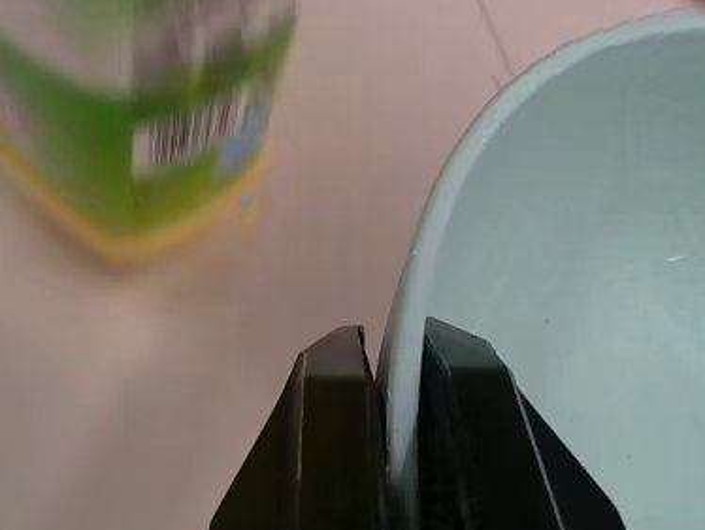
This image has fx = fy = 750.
**Distance between the mint-green bowl at (664, 327) and the point at (442, 331) please
In centimeters, please.**
Approximately 8.2cm.

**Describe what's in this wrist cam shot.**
Black gripper fingers are on either side of the rim of a pale bowl on a pinkish surface, with a blurry green and yellow package with a barcode at the upper left.

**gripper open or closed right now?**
It's mostly closed, with the rim of a bowl between the fingers.

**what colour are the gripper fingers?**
They're black.

